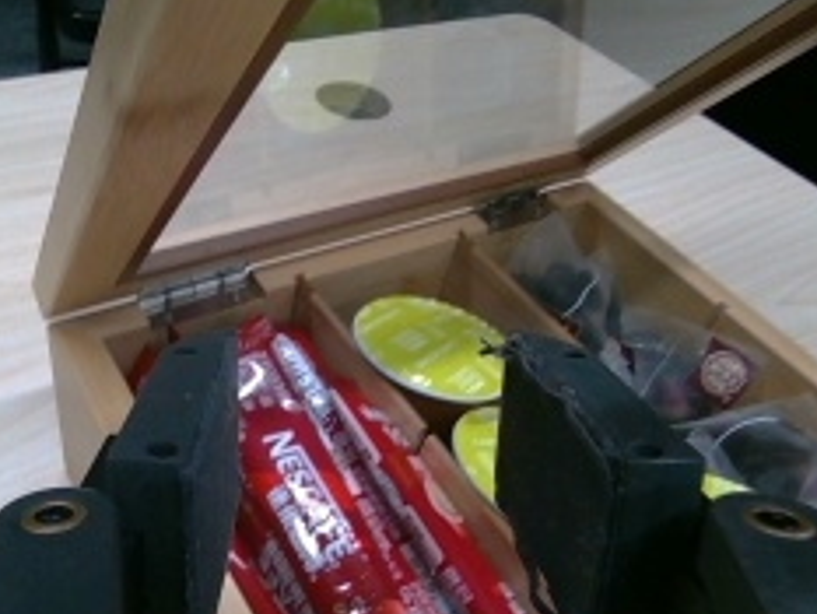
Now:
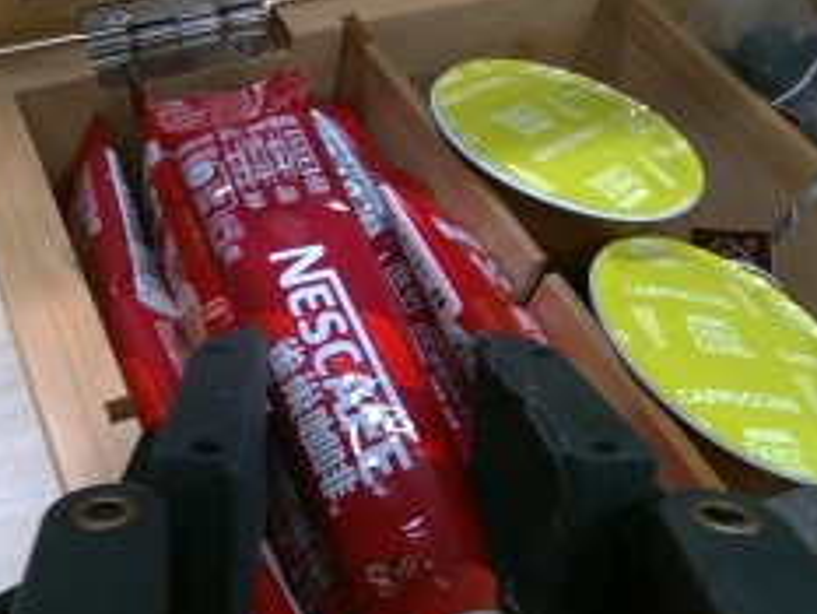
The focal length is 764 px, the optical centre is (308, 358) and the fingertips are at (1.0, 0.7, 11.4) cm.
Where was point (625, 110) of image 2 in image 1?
[472, 327]
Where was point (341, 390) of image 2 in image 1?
[311, 513]
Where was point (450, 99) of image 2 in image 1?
[365, 329]
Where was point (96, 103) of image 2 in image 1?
[147, 339]
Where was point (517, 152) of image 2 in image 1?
[406, 363]
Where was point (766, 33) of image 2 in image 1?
[557, 269]
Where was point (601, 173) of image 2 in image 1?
[457, 372]
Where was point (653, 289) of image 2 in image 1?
[490, 440]
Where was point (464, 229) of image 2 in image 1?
[379, 410]
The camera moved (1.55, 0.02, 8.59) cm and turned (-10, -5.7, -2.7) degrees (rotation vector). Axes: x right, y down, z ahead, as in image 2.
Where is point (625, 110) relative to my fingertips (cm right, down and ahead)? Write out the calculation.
Same point in image 1: (472, 327)
Lens distortion: small
Without the rotation = (472, 327) rotated by (10, 5.7, 2.7) degrees = (563, 198)
Disparity in y = 198 - 110 = 88 px
Pixels from centre = 198 - 358 = -160 px
Depth = (focal length · move down - pixels from centre · move ahead) / disparity = (764 · 0.02 - (-160) · 8.59) / 88 = (15.28 - (-1374.4)) / 88 = 1389.68 / 88 = 15.8 cm
Right of the camera = (x - centre x) · depth / focal length = (625 - 308) · 15.8 / 764 = 6.6 cm
Down from the camera = (y - centre y) · depth / focal length = (110 - 358) · 15.8 / 764 = -5.1 cm
From the fingertips = (right, down, depth) - fingertips = (6.6, -5.1, 15.8) - (1.0, 0.7, 11.4) = (5.6, -5.8, 4.4) cm
Between the fingers? no
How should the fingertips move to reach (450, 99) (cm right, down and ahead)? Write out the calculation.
Same point in image 1: (365, 329)
Lens distortion: small
Without the rotation = (365, 329) rotated by (10, 5.7, 2.7) degrees = (449, 197)
Disparity in y = 197 - 99 = 98 px
Pixels from centre = 197 - 358 = -161 px
Depth = (focal length · move down - pixels from centre · move ahead) / disparity = (764 · 0.02 - (-161) · 8.59) / 98 = (15.28 - (-1382.99)) / 98 = 1398.27 / 98 = 14.3 cm
Right of the camera = (x - centre x) · depth / focal length = (450 - 308) · 14.3 / 764 = 2.7 cm
Down from the camera = (y - centre y) · depth / focal length = (99 - 358) · 14.3 / 764 = -4.8 cm
From the fingertips = (right, down, depth) - fingertips = (2.7, -4.8, 14.3) - (1.0, 0.7, 11.4) = (1.7, -5.5, 2.9) cm
Between the fingers? no
